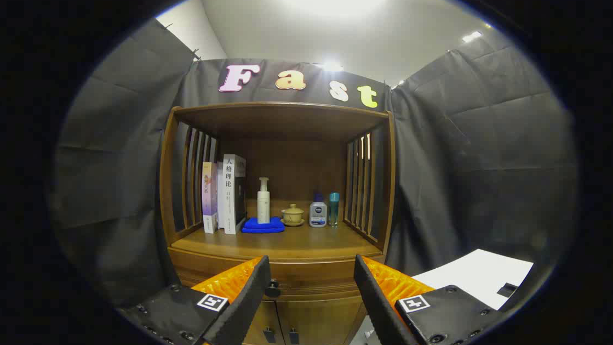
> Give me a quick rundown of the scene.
A wooden cabinet with an open shelf stands in front of dark fabric walls, with colorful letters above it. The shelf holds upright books, a few bottles, a folded blue item and a small lidded cup. Two dark gripper fingers with orange parts and square markers show at the bottom.
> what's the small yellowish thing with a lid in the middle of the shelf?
a lidded cup
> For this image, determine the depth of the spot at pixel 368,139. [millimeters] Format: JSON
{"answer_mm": 518}
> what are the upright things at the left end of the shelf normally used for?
reading
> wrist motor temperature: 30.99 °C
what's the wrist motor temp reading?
The wrist motor is at 30.99 °C.
